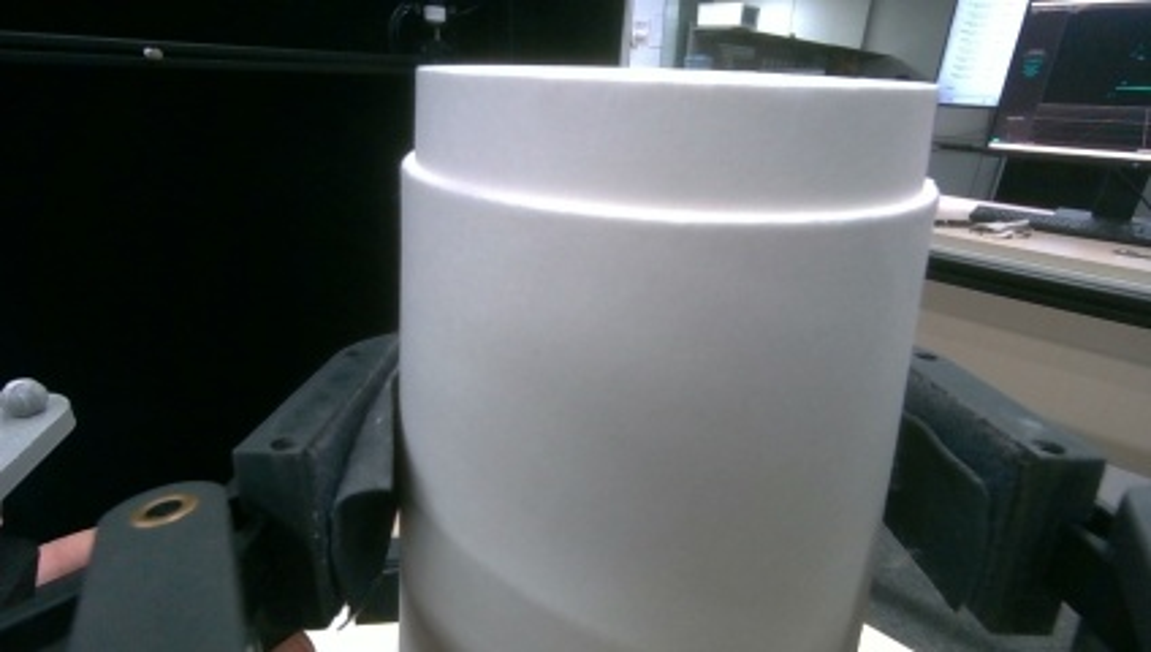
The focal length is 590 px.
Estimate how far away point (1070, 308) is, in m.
0.786
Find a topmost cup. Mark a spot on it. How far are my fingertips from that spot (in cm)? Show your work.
Where the fingertips would meet: pixel (621, 360), depth: about 11.2 cm
Topmost cup: pixel (674, 145), depth: about 4.9 cm
Ahead = object depth - fingertip depth = 4.9 - 11.2 = -6.3 cm
Right of the fingertips: about 0.0 cm
Down from the fingertips: about -2.2 cm
Distance = sqrt(ahead^2 + right^2 + down^2) = sqrt((-6.3)^2 + 0.0^2 + (-2.2)^2) = 6.7 cm
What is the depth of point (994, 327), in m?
1.185
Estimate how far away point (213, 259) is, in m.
1.008
